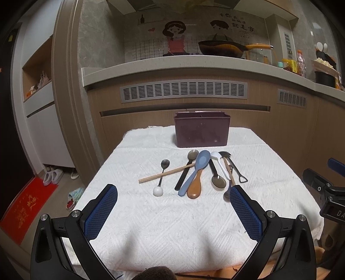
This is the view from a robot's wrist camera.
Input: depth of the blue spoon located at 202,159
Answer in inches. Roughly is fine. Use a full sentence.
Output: Measured from the camera, the blue spoon located at 202,159 is 14 in away.
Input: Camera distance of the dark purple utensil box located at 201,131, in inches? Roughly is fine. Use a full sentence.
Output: The camera sees the dark purple utensil box located at 201,131 at a depth of 17 in.
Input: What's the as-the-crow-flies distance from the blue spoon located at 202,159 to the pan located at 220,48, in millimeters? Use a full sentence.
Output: The distance of the blue spoon located at 202,159 from the pan located at 220,48 is about 665 mm.
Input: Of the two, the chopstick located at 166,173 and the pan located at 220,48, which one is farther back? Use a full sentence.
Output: Of the two, the chopstick located at 166,173 and the pan located at 220,48, the farther is the pan.
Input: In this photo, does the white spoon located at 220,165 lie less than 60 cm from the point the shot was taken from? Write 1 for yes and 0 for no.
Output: 1
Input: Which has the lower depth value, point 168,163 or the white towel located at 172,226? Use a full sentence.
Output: Looking at point 168,163 and the white towel located at 172,226, what sits nearer the lens is the white towel located at 172,226.
